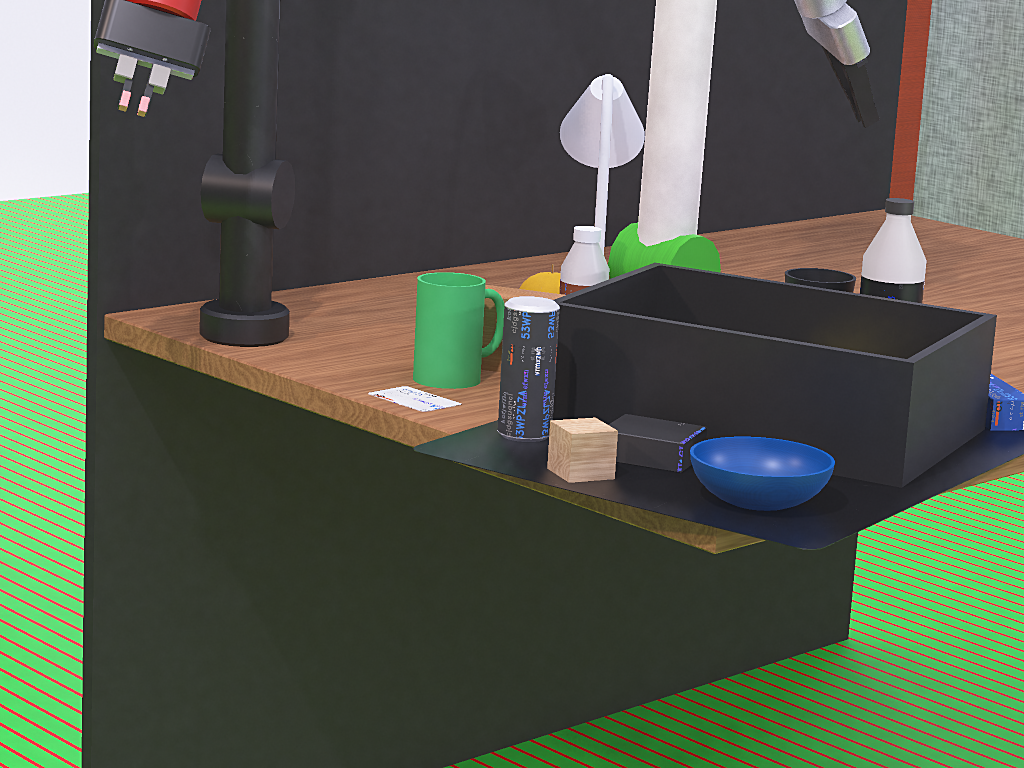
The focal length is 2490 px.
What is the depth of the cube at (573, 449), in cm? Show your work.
True span ≈ 6.3 cm
Edge pixels: (549, 448), (616, 452)
Apparent span = √((616 - 549)² + (452 - 448)²) = 67 px
Distance from the camera = focal length · true span / apparent span = 2490 · 6.3 / 67 = 234.1 cm
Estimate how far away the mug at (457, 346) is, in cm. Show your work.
True span ≈ 12.8 cm
Edge pixels: (456, 388), (461, 273)
Apparent span = √((461 - 456)² + (388 - 273)²) = 115 px
Distance from the camera = focal length · true span / apparent span = 2490 · 12.8 / 115 = 277.1 cm
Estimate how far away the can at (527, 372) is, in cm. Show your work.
True span ≈ 14.0 cm
Edge pixels: (524, 441), (532, 297)
Apparent span = √((532 - 524)² + (441 - 297)²) = 144 px
Distance from the camera = focal length · true span / apparent span = 2490 · 14.0 / 144 = 242.1 cm
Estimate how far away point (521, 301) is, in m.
2.39
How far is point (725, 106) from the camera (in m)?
3.49
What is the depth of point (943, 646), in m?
3.97
